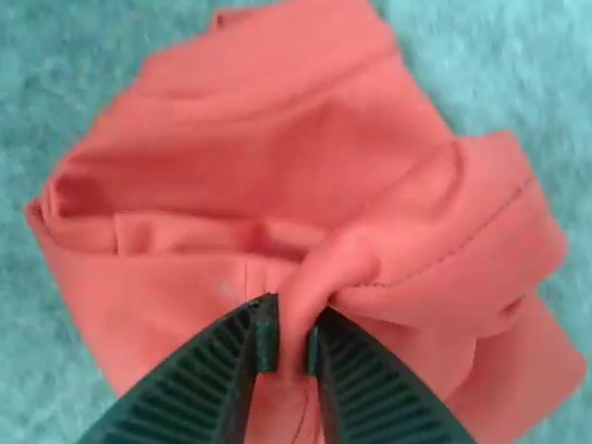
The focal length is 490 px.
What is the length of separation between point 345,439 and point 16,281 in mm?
130

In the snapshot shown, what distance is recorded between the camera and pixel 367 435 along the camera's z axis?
0.275 ft

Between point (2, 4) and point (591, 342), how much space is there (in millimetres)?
232

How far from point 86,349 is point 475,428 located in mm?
136

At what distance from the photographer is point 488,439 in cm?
16.9

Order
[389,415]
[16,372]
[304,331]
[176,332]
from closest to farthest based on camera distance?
[389,415] < [304,331] < [176,332] < [16,372]

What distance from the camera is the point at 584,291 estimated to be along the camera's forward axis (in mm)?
180

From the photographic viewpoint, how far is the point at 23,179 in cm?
16.0

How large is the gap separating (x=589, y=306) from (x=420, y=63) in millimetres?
111

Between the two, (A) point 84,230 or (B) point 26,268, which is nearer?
(A) point 84,230

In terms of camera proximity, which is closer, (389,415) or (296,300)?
(389,415)

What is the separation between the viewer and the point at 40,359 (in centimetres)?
17.0

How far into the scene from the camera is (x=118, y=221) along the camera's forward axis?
0.143 metres

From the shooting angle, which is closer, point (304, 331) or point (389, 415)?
point (389, 415)

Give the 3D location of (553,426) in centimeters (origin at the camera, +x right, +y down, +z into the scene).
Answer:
(10.2, 8.1, 18.8)

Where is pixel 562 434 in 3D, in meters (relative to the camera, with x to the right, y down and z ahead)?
(0.106, 0.085, 0.189)

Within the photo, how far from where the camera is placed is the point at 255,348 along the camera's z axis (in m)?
0.117

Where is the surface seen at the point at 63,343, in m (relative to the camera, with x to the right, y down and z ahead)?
(-0.078, 0.041, 0.170)

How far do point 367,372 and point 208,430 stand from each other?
34mm

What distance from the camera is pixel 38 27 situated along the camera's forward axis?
0.153m

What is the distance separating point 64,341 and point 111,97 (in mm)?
82

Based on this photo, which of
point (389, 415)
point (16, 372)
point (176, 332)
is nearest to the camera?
point (389, 415)

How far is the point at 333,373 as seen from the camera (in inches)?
4.05
